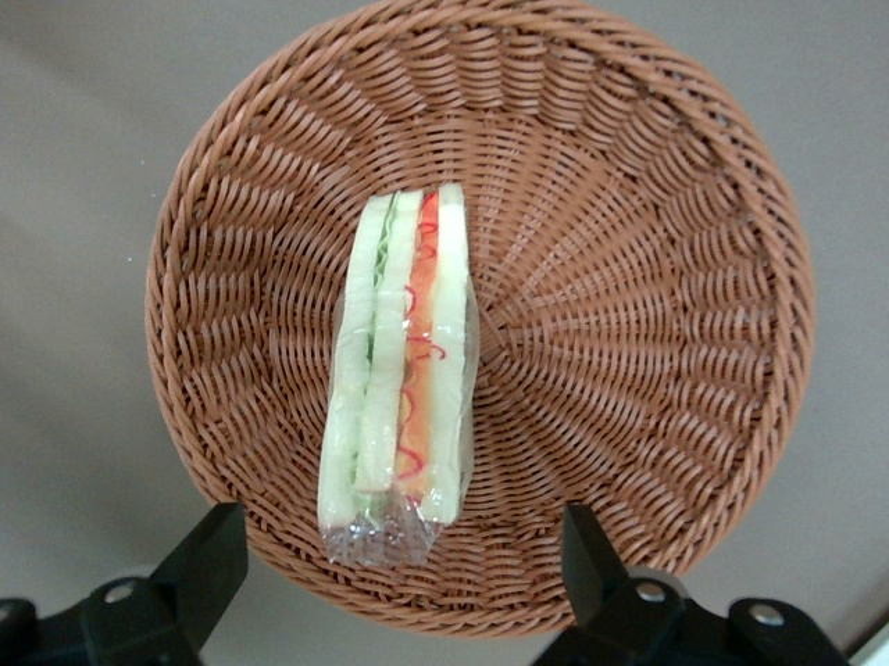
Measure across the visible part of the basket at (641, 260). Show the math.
Real size ≈ 29.0 cm
Edges: (147, 317), (813, 317)
Size in the image = 813 - 147 = 666 px
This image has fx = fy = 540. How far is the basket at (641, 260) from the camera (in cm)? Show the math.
Depth = focal length * real size / size in the image = 540 * 29.0 / 666 = 23.5 cm
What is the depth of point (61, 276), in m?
0.302
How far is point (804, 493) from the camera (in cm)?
29.4
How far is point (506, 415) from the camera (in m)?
0.285
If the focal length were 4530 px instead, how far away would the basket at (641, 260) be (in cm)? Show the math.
Depth = focal length * real size / size in the image = 4530 * 29.0 / 666 = 197.3 cm
